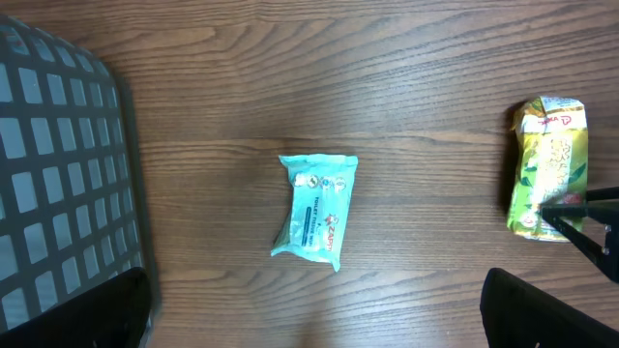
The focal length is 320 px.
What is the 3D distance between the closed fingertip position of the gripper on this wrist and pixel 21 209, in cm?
21.9

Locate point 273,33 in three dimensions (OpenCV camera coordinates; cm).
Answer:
(-4.1, -15.1, 33.4)

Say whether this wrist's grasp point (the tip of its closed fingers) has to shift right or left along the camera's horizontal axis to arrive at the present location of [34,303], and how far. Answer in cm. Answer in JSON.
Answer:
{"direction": "left", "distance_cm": 18.5}

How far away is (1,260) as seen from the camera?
7.46 inches

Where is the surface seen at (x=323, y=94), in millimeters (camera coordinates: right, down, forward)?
(13, -87, 341)

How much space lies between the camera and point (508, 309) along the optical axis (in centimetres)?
8.1

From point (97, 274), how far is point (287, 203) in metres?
0.19

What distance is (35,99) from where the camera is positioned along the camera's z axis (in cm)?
22.0

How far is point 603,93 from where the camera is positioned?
31.7 centimetres

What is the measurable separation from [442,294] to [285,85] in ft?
0.99

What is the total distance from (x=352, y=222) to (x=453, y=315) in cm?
16.7

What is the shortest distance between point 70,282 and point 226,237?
0.537 ft

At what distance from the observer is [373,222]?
0.36 meters

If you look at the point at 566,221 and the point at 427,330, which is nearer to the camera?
the point at 566,221

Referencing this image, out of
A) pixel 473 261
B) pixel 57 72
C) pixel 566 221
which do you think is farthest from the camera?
pixel 473 261

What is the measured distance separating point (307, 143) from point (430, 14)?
184 mm

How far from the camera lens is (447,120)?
0.34 metres

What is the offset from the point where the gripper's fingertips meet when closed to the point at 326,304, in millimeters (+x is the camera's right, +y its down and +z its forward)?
(19, 127, 291)

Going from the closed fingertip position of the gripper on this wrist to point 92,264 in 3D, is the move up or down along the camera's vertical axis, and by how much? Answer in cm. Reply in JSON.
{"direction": "down", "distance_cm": 4.3}

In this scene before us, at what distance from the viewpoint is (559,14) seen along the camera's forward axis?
0.31 metres

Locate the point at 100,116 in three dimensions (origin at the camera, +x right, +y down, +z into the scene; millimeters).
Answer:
(-197, -54, 290)

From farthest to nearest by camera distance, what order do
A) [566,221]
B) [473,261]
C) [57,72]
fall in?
[473,261], [566,221], [57,72]

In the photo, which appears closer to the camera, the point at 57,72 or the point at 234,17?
the point at 57,72

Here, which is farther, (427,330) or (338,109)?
(427,330)

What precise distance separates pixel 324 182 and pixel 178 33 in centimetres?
22.9

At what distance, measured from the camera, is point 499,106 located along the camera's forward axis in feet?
1.07

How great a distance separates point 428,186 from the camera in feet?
1.15
